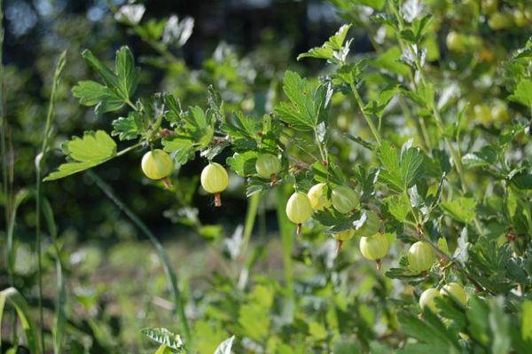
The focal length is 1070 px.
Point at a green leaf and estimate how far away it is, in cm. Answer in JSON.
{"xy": [85, 153], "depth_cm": 60.2}
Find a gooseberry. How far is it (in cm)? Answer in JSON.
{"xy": [215, 180], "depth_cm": 60.2}
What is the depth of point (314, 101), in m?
0.573
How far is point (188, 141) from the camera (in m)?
0.583
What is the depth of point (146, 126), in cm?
59.8
